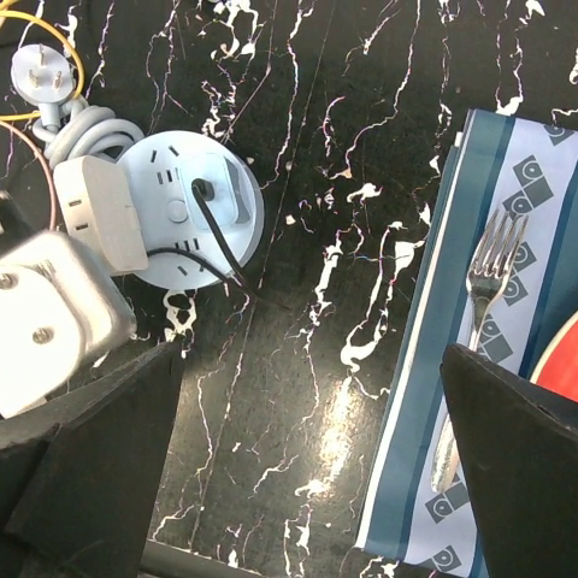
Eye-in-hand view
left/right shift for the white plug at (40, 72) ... 0.177 metres to the left
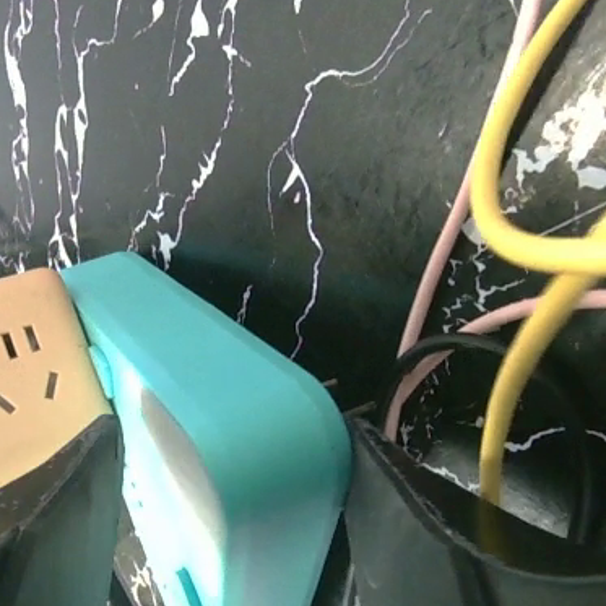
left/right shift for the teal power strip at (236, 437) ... 0.001 metres to the right
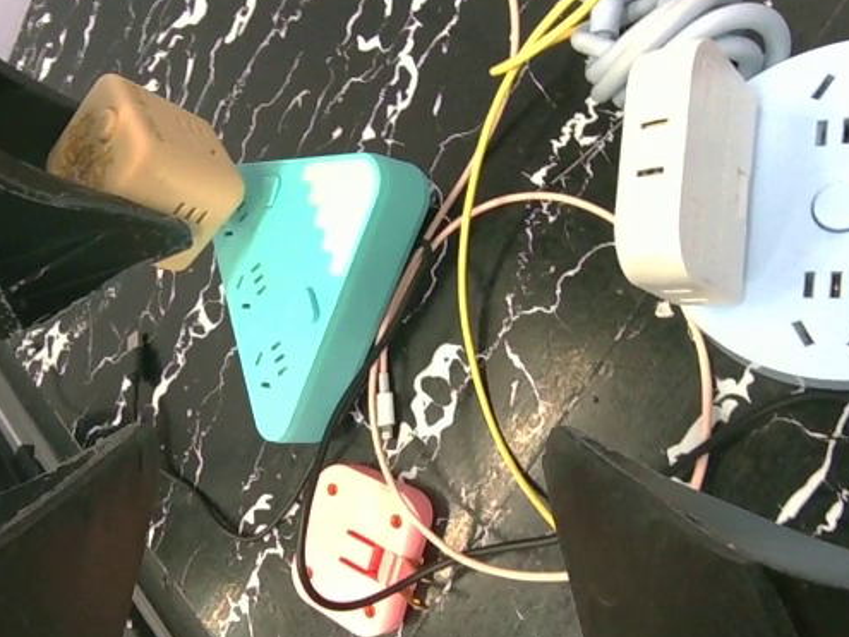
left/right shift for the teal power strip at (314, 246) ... 0.016 metres to the left
